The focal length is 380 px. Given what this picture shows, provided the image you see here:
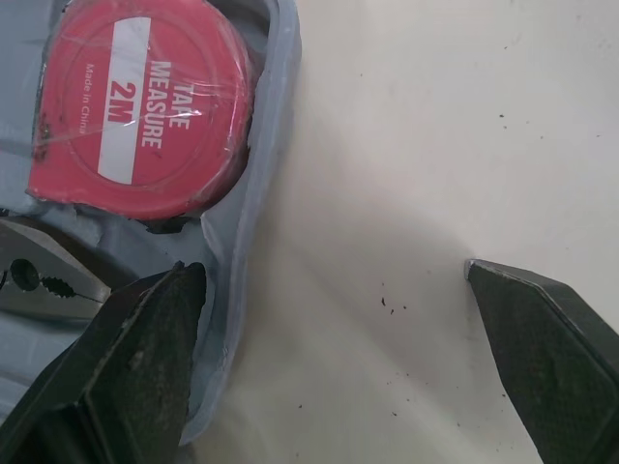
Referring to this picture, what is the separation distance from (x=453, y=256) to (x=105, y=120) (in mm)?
91

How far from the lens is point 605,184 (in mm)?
98

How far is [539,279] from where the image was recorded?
7.6 centimetres

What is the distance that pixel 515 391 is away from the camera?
0.258ft

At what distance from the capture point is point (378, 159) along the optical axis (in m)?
0.106

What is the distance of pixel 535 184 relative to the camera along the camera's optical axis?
100 millimetres

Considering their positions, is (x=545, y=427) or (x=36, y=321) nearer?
(x=545, y=427)

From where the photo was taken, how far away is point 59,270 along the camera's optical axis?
96 millimetres

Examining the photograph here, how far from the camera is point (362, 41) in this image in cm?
10.6

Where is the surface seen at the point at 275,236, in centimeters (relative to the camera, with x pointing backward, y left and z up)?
(-10.5, 1.0, -0.1)

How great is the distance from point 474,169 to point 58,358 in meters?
0.101

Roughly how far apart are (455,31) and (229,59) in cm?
6.4

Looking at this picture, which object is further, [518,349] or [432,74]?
[432,74]

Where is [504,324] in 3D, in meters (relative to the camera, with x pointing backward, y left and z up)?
(-0.082, -0.042, -0.020)

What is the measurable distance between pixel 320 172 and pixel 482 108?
0.154ft

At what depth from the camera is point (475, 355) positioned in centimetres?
10.2
